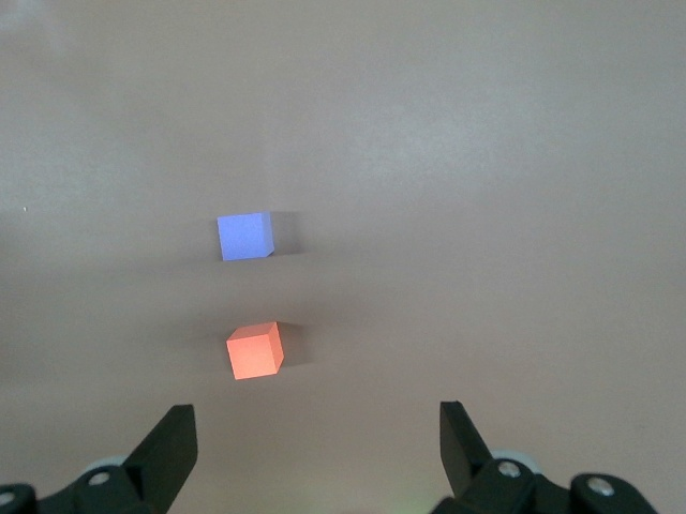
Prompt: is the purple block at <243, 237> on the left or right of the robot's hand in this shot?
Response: left

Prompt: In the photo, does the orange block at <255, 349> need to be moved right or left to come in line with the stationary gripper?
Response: right

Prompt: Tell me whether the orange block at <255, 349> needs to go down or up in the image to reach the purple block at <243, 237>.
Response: up

